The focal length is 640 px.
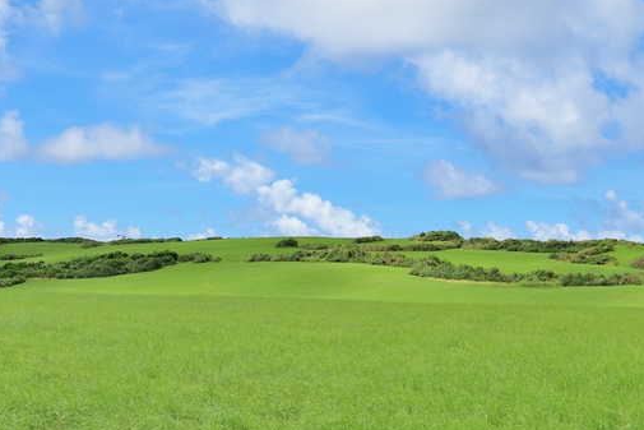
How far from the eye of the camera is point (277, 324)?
22.6 metres

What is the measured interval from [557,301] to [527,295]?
512 cm

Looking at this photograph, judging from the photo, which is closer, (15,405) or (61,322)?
(15,405)

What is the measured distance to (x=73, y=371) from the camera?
11420mm

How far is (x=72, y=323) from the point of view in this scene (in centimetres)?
2106

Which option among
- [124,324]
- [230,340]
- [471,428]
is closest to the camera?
[471,428]

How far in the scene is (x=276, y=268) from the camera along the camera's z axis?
227 feet

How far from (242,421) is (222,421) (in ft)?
0.90

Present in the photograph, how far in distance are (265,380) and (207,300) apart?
30531mm

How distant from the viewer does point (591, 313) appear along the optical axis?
32.0 meters

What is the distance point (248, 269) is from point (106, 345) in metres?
54.4

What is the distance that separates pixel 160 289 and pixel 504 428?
53792 millimetres

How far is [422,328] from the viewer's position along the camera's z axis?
22076 mm

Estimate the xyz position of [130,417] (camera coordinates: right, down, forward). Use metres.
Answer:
(-2.54, 2.69, 8.00)

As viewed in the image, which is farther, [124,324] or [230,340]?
[124,324]

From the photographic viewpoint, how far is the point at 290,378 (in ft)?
37.7

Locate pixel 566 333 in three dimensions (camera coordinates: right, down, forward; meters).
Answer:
(7.79, 3.91, 21.32)

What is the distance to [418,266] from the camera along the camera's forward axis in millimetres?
67561

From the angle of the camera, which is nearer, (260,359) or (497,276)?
(260,359)

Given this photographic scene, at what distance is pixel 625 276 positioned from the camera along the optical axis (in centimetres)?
5642

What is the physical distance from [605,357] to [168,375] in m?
9.98

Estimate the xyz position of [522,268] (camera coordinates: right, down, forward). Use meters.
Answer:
(18.88, 5.45, 63.77)

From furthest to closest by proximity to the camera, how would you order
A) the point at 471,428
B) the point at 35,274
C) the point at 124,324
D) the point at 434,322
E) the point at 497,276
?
the point at 35,274
the point at 497,276
the point at 434,322
the point at 124,324
the point at 471,428
